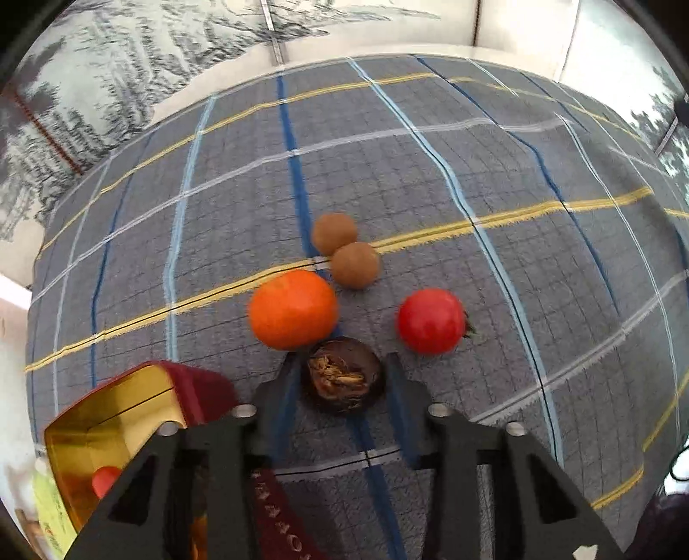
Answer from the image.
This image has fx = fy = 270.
How far from the camera would you say point x=333, y=119 is? Give it in cm. No need to be exact. Write numbers in words.
Answer: Twenty-one centimetres.
Is the plaid tablecloth at x=473, y=172 at a shallower depth than point x=339, y=405? If it isn't there, say "skip".
Answer: No.
Determine whether the red tomato at x=431, y=322 or point x=173, y=352 is closer to the camera. If it isn't there, say "skip".
Answer: The red tomato at x=431, y=322.
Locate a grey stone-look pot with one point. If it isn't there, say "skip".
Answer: skip
